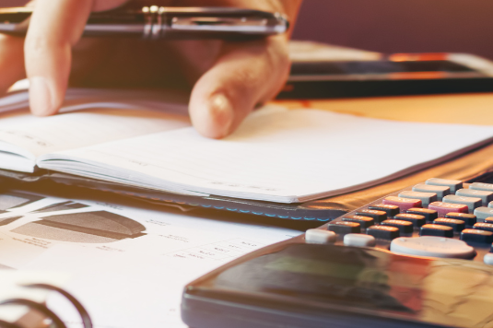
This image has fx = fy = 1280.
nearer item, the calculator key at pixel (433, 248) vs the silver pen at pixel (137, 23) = the calculator key
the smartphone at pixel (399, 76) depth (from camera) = 64.8 centimetres
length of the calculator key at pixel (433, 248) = 2.1 centimetres
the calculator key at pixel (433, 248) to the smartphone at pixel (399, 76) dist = 33.4 centimetres
